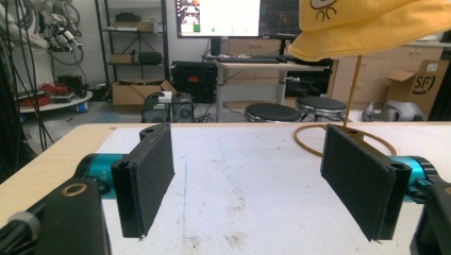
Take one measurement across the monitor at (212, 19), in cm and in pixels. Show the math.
Real size: about 59.5 cm
Opposite edges: (177, 19), (259, 19)
Size in pixels = 259 - 177 = 82 px
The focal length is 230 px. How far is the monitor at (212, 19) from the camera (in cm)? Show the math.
Depth = focal length * real size / size in pixels = 230 * 59.5 / 82 = 166.9 cm
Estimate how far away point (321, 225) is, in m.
0.217
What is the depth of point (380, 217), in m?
0.069
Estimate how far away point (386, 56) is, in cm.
269.9
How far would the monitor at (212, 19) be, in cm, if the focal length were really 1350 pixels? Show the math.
Depth = focal length * real size / size in pixels = 1350 * 59.5 / 82 = 979.6 cm
